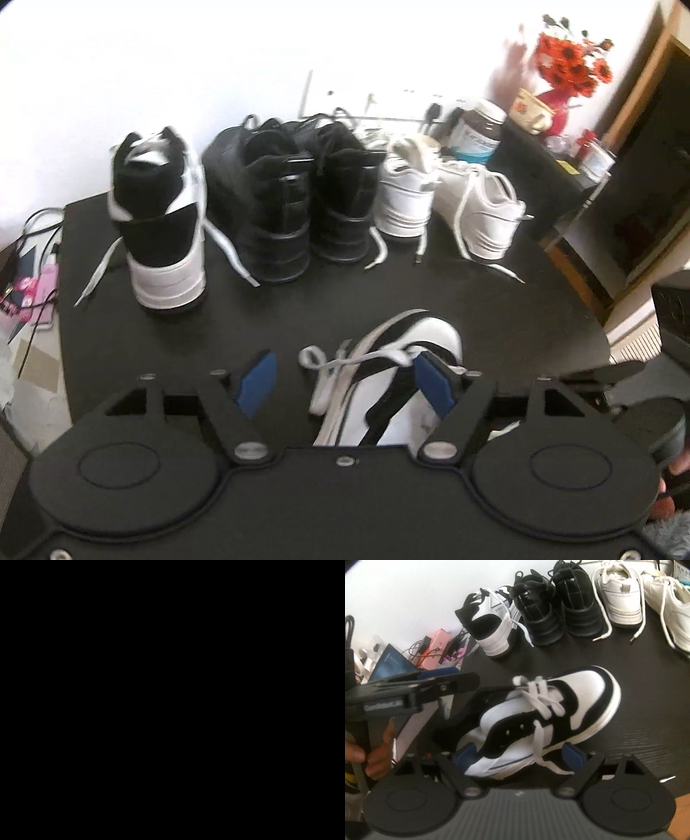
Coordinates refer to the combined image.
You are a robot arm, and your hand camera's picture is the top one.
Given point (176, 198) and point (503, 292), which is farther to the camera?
point (503, 292)

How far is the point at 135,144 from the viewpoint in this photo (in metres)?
0.247

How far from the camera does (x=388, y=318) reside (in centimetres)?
37.9

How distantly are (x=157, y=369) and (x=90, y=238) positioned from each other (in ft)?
0.701

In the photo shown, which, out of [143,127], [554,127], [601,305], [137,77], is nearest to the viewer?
[137,77]

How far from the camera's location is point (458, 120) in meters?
0.667

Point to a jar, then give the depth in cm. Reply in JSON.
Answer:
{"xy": [479, 129], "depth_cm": 58.6}

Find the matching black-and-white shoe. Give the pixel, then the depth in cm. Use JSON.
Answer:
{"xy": [159, 232], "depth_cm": 22.9}

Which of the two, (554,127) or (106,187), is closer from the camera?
(106,187)

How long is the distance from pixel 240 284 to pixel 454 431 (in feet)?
1.052

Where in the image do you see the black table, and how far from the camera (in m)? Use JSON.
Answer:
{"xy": [496, 297], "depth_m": 0.454}

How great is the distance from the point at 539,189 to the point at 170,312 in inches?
27.67

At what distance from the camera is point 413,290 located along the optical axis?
1.364 ft

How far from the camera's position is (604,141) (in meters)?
1.090

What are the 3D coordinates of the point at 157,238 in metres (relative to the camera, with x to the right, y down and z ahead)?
(-0.154, -0.033, 0.232)

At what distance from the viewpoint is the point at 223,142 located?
1.257ft

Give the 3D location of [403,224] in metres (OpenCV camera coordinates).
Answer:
(0.080, -0.075, 0.433)

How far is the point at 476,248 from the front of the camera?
1.546 ft

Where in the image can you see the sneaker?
[427, 340]

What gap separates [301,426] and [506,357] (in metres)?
0.285

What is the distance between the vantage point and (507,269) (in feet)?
1.617
